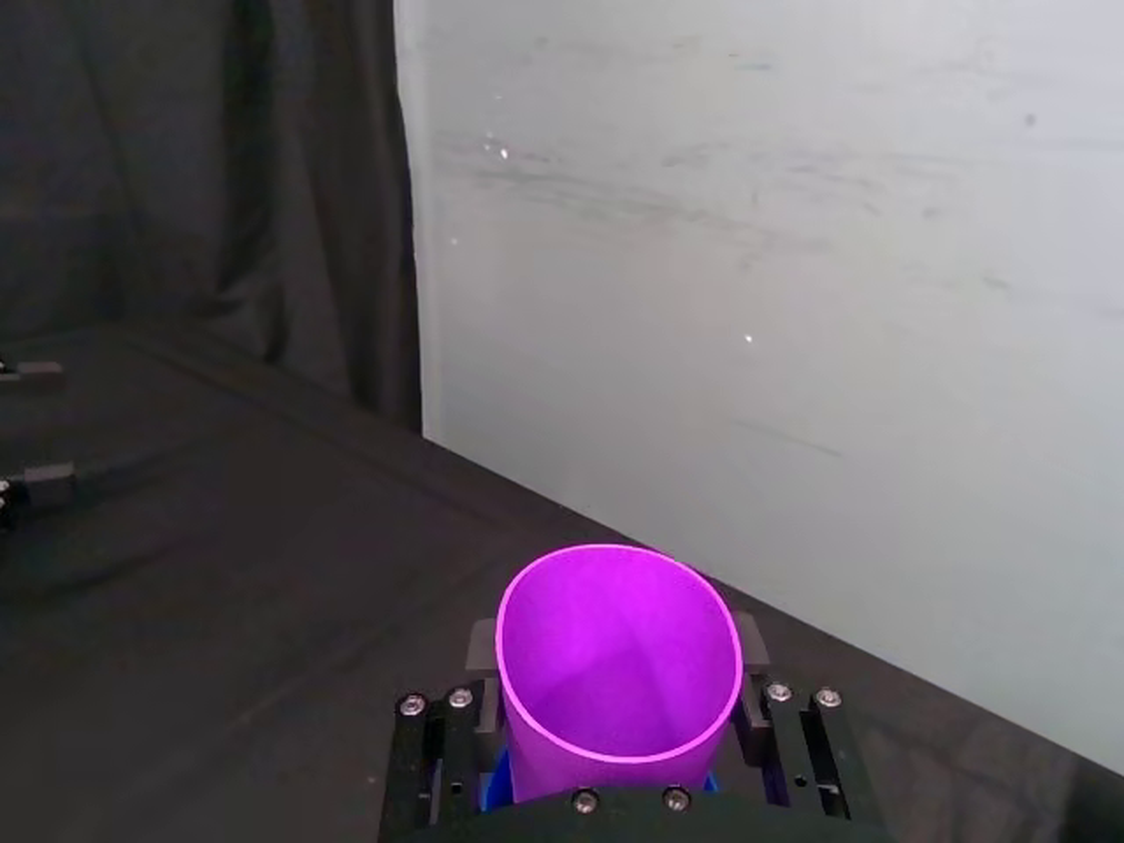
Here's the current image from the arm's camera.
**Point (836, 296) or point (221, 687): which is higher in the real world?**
Point (836, 296) is higher.

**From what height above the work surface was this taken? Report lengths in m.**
The camera is at 0.265 m.

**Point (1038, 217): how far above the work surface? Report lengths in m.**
It's 0.185 m up.

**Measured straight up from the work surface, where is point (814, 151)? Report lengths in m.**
It's 0.212 m up.

